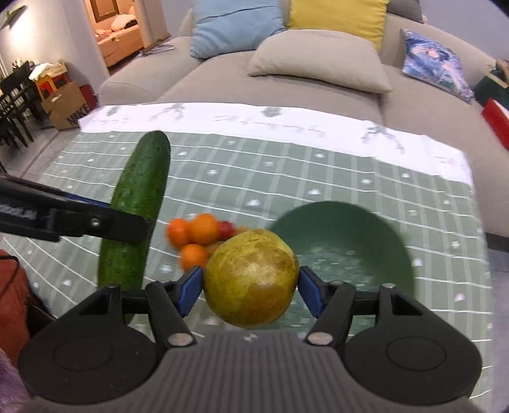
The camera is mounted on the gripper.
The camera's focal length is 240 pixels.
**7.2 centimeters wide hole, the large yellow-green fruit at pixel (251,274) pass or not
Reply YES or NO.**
YES

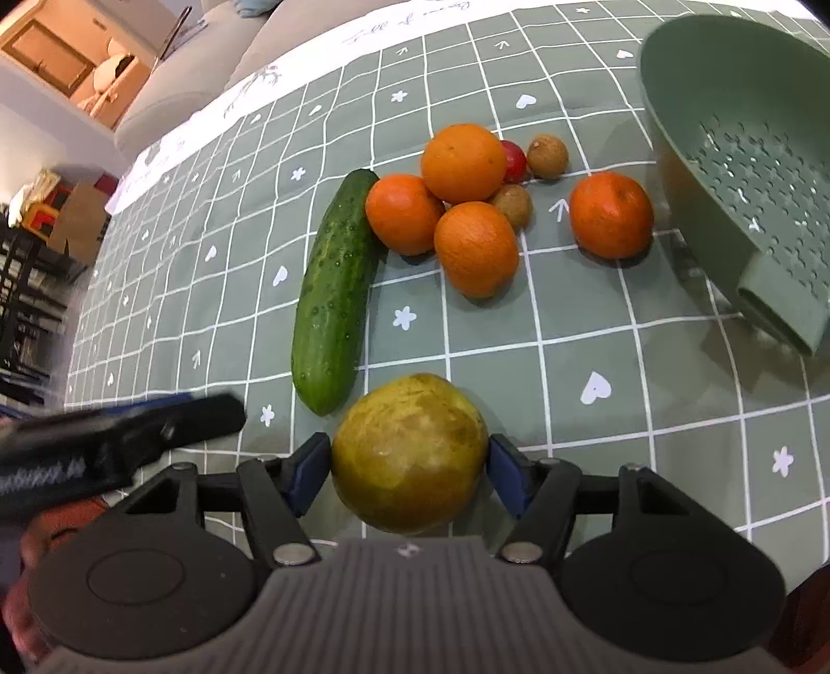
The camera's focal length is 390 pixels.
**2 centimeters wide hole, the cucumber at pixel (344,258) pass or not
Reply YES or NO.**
NO

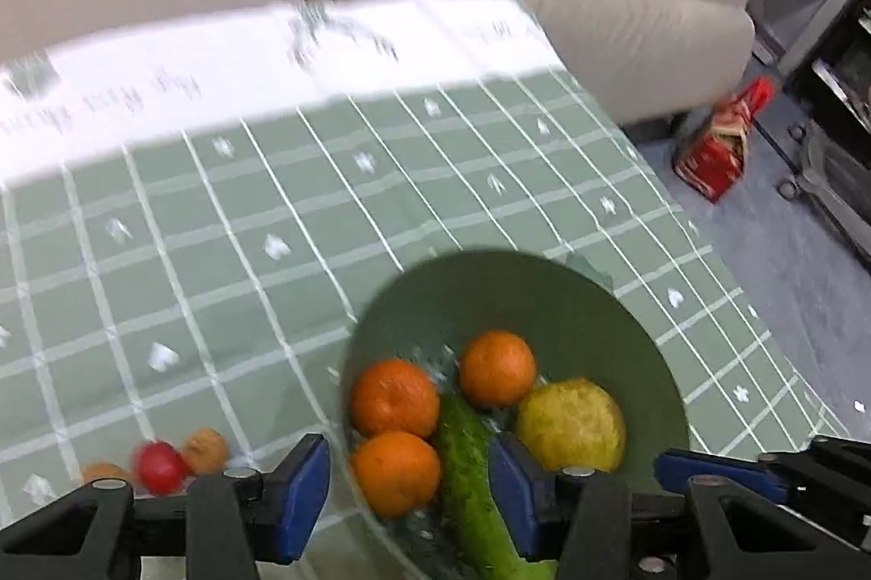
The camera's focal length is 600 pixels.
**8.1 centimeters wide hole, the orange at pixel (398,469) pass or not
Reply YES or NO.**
YES

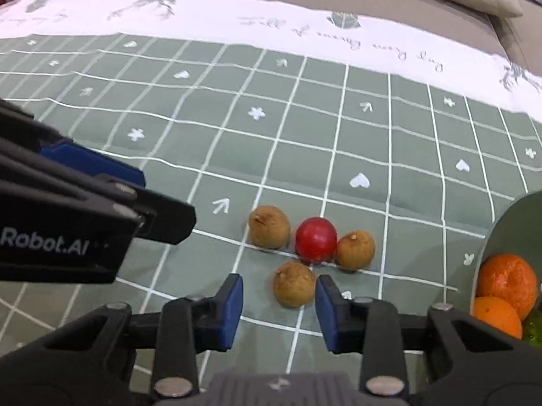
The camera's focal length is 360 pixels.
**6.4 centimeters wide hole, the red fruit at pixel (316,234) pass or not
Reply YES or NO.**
YES

